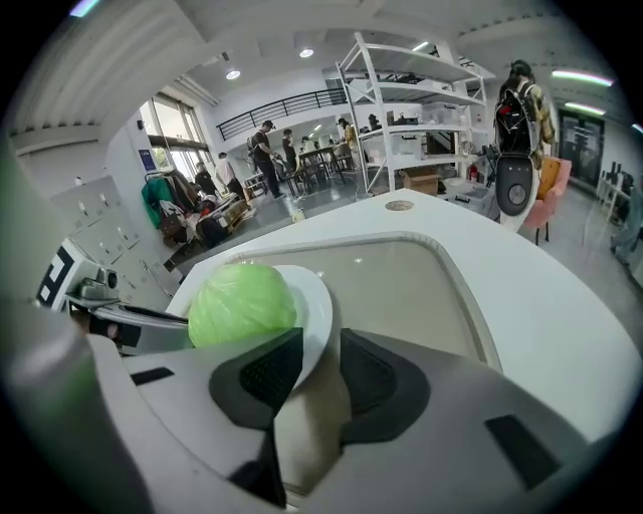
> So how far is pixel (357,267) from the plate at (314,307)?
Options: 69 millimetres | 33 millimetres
69 millimetres
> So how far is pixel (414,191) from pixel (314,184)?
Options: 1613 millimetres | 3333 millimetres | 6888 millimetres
3333 millimetres
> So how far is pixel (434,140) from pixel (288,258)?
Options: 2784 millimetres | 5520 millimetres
5520 millimetres
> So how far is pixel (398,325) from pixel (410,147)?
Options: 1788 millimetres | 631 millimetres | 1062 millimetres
1788 millimetres
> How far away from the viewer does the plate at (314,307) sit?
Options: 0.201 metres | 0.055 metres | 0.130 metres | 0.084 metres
0.130 metres
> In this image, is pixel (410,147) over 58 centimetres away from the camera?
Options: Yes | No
Yes
